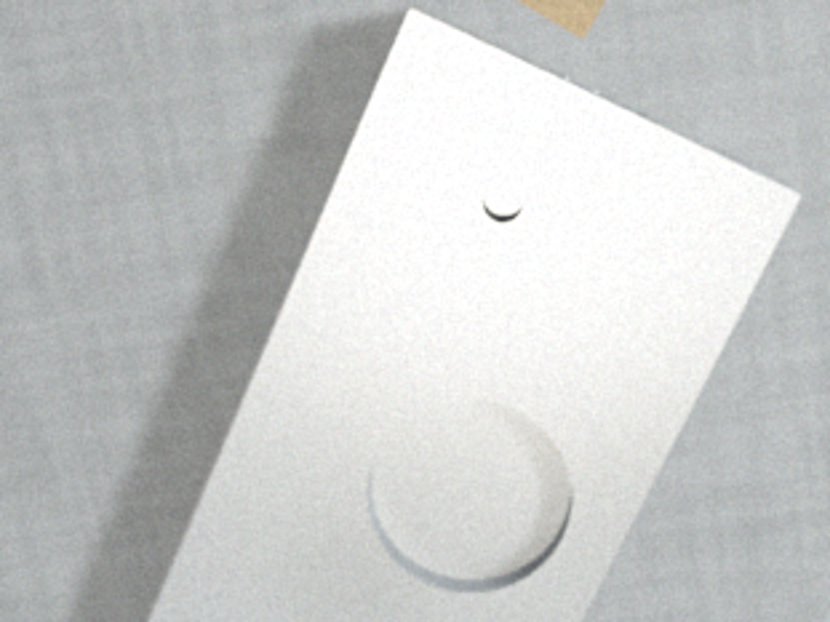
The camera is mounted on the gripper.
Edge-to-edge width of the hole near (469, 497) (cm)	2.5 centimeters
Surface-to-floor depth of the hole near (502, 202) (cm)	1.0 centimeters
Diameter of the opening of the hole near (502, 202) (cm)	0.5 centimeters
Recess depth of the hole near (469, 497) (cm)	0.4 centimeters
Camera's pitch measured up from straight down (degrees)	12 deg
